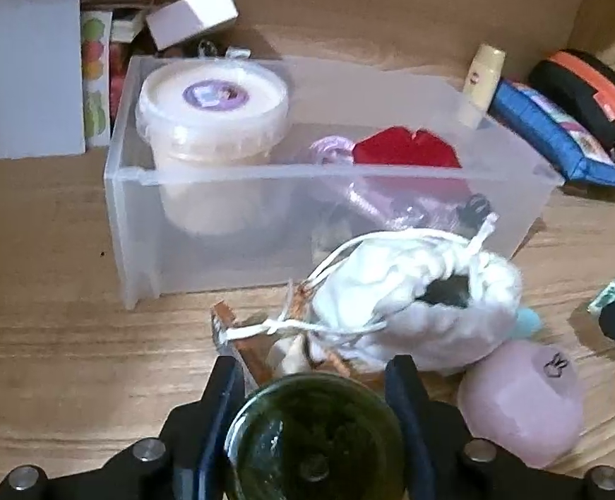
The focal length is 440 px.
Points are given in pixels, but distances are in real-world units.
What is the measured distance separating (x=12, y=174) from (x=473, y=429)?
0.340 meters

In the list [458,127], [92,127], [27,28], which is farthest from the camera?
[458,127]

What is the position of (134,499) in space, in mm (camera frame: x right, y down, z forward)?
(-30, 42, 61)

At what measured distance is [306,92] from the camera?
0.320 metres

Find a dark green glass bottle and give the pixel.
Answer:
(313, 465)

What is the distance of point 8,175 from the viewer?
0.884 feet

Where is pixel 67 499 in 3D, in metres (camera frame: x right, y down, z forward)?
(-0.047, 0.048, 0.064)

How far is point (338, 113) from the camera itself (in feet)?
1.121

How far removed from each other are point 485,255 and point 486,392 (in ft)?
0.187

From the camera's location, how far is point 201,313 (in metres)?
0.211

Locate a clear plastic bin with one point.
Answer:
(317, 232)

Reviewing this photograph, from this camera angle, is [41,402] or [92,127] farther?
[92,127]

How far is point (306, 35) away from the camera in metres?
0.411

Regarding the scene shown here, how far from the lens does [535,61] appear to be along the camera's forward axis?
0.475 meters

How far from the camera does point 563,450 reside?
14.6cm

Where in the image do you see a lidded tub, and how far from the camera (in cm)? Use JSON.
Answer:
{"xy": [215, 119], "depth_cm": 16.5}

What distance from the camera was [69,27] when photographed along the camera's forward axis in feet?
0.787

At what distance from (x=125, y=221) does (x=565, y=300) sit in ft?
0.913

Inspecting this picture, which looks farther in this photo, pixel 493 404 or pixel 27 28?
pixel 27 28

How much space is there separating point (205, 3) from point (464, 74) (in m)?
0.322
